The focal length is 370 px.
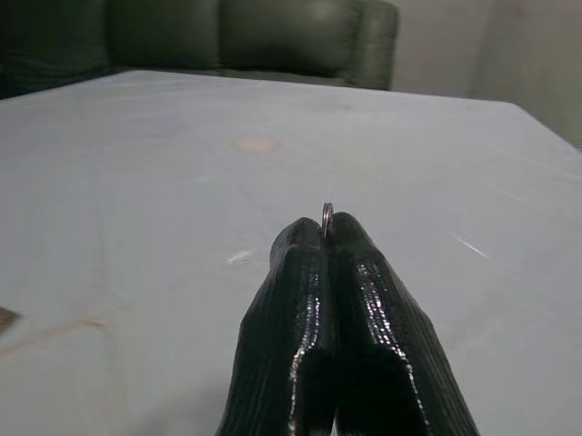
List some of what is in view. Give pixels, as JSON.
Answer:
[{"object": "thin metal ring", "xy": [327, 213]}]

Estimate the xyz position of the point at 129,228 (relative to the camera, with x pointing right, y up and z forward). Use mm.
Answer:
(-104, -11, 240)

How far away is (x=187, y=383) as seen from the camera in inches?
5.67

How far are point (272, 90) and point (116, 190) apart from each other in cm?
47.7

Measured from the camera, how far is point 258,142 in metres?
0.409

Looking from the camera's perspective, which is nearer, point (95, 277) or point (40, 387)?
point (40, 387)

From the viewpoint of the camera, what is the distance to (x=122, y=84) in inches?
26.53

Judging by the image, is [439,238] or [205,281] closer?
[205,281]

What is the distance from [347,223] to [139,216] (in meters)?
0.201

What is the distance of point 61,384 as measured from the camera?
141 millimetres

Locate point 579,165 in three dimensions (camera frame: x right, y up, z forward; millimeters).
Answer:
(331, 51, 420)

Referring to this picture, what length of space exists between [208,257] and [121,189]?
0.117 meters

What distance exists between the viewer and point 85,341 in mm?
160

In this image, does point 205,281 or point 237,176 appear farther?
point 237,176

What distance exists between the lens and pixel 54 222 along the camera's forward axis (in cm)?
24.0

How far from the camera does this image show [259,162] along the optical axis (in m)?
0.357

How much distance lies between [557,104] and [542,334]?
0.981 m

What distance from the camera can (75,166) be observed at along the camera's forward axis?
0.321 meters
